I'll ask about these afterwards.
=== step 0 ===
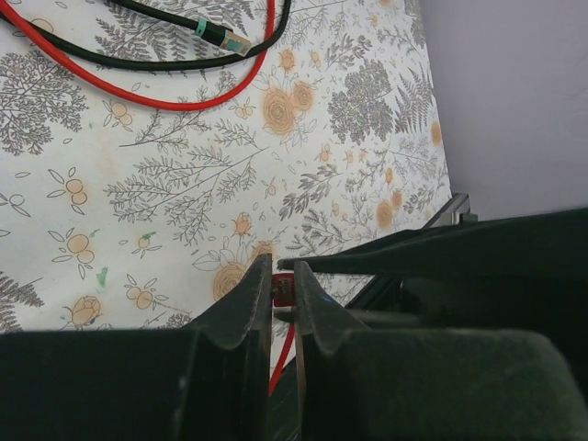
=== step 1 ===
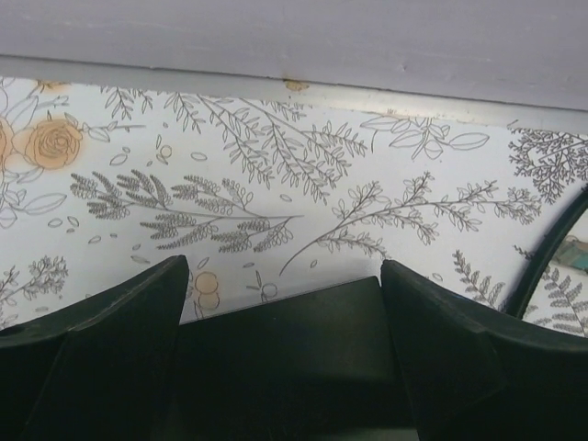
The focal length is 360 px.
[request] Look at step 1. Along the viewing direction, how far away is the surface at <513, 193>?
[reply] 0.173m.
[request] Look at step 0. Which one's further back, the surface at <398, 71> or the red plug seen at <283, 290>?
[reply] The surface at <398, 71>.
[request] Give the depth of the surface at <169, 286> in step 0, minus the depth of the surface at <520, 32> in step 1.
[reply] 0.130m.
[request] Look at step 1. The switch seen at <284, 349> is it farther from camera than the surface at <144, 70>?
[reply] No.
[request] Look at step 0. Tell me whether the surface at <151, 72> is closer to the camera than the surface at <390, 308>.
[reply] Yes.
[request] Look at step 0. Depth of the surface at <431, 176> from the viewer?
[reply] 0.594m.
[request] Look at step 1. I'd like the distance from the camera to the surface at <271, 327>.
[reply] 0.142m.
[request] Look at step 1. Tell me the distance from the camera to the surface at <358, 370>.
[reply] 0.138m.
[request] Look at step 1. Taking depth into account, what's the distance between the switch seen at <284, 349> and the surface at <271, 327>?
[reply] 0.010m.
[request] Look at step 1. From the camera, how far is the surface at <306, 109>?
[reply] 0.181m.
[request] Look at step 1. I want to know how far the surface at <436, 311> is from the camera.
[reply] 0.093m.
